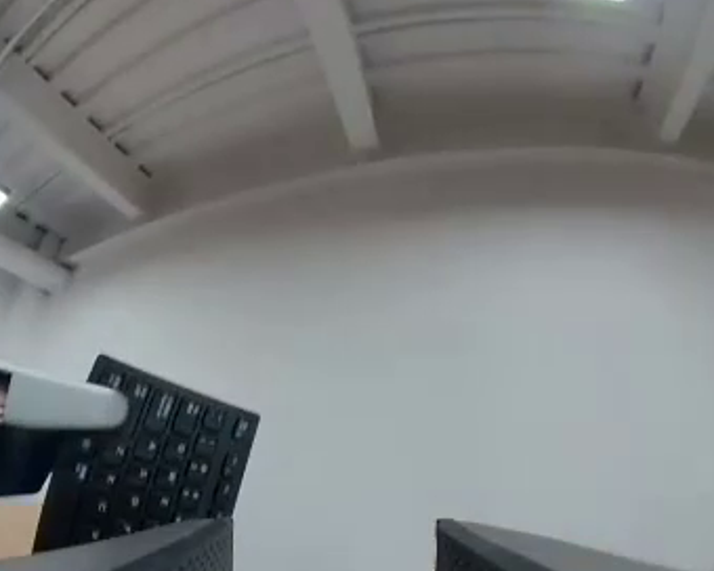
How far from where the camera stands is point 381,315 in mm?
1221

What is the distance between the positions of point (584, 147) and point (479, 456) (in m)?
1.359

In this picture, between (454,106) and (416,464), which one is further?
(454,106)

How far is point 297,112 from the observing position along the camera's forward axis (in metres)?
1.581

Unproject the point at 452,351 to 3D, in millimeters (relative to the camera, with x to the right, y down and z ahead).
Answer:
(343, 227, 1097)

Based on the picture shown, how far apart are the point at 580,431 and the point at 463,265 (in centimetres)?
73.4

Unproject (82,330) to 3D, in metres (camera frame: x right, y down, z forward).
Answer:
(-1.839, 0.221, 1.702)

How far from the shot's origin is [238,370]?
1.254 meters

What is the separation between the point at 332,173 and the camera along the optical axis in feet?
5.054

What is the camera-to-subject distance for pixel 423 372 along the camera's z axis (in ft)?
3.559

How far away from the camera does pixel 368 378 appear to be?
111.7 centimetres

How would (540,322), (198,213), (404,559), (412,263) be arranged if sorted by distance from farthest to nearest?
(198,213) → (412,263) → (540,322) → (404,559)

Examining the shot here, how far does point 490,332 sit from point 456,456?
45.1cm

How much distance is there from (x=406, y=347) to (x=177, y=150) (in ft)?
5.698

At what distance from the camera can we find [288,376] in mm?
1188

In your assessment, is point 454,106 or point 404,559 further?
point 454,106

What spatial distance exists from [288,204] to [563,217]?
49.40 inches

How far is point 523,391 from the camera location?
3.215 feet

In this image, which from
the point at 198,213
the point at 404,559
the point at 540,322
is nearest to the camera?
the point at 404,559

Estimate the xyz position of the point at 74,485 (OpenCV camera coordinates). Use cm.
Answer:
(-21.7, 14.2, 15.7)

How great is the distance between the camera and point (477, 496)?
854mm

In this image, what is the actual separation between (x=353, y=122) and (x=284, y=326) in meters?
0.936

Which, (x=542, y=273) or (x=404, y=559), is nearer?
(x=404, y=559)
